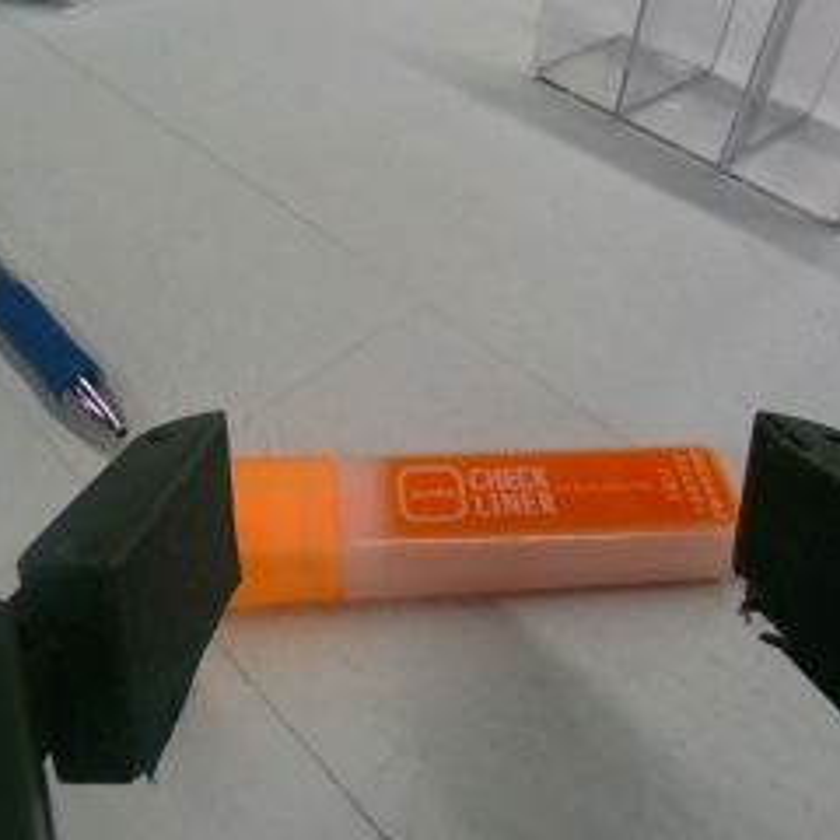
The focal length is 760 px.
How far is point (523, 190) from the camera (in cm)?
23.5
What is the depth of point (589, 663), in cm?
13.7
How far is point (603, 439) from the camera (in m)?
0.172
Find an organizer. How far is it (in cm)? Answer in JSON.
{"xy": [803, 92], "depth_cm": 21.5}
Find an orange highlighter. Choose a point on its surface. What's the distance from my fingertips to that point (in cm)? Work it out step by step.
Where the fingertips would meet: at (478, 463), depth ≈ 11.2 cm
Orange highlighter: at (400, 526), depth ≈ 13.4 cm
Forward = object depth − fingertip depth = 13.4 − 11.2 = 2.2 cm
Right of the fingertips ≈ -1.2 cm
Down from the fingertips ≈ 1.2 cm
Straight-line distance = √(forward² + right² + down²) = √(2.2² + (-1.2)² + 1.2²) = 2.8 cm
